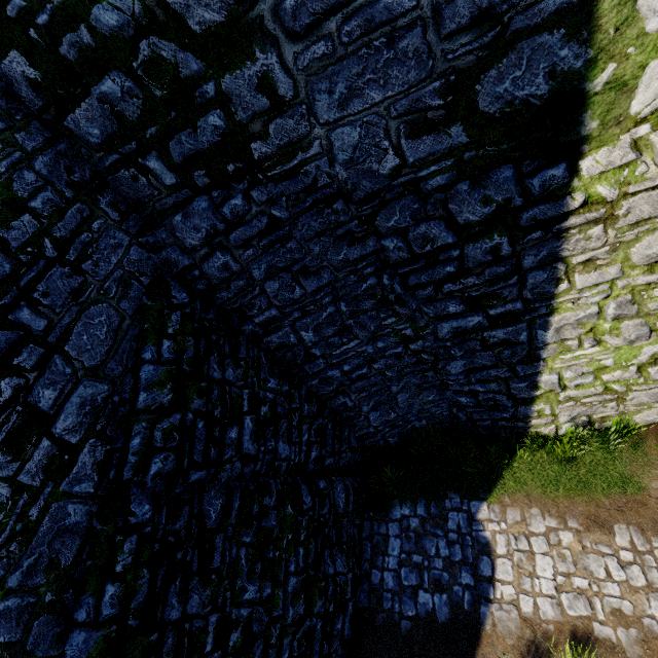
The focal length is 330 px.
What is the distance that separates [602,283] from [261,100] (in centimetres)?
518

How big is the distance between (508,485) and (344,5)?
8096mm

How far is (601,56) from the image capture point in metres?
3.09

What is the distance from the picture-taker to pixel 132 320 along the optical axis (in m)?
4.94

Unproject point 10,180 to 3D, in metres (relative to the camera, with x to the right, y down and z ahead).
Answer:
(-3.79, -1.77, 3.92)

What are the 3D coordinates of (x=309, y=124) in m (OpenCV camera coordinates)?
(-0.23, -2.44, 3.93)

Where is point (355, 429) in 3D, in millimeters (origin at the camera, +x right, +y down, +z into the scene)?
(626, 2395, 7859)

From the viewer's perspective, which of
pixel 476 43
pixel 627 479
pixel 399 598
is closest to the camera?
pixel 476 43

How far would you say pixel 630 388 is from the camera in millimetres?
5859

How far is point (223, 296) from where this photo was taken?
227 inches

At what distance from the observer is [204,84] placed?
374 cm

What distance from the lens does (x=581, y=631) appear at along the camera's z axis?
525 centimetres

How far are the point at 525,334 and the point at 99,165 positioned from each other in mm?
7051

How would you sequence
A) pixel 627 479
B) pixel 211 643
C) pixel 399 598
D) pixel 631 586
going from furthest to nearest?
pixel 399 598 > pixel 627 479 > pixel 631 586 > pixel 211 643

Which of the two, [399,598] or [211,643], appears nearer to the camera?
[211,643]

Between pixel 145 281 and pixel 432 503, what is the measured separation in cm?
723

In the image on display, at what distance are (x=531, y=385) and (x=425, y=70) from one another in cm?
537

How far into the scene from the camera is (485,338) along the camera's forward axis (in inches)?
225

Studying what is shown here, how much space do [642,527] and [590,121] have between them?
6492 millimetres

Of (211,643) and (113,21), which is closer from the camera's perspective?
(113,21)

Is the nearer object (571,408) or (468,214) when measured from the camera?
(468,214)

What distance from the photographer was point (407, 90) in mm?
3520

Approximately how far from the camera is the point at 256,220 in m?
4.89
